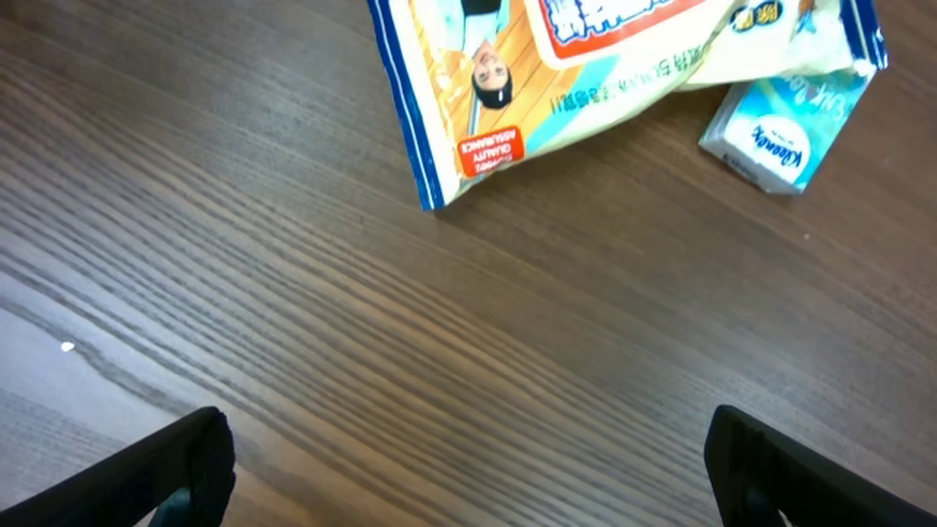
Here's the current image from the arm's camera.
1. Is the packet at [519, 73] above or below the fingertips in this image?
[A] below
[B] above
[B] above
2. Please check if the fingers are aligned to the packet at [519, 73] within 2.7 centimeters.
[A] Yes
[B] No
[B] No
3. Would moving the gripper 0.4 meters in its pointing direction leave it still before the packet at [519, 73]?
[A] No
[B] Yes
[A] No
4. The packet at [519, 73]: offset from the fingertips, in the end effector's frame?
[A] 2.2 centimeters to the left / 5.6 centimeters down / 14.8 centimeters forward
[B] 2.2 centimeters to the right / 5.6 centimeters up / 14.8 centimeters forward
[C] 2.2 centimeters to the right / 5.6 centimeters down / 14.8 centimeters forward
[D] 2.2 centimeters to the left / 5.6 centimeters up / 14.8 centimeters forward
[B] 2.2 centimeters to the right / 5.6 centimeters up / 14.8 centimeters forward
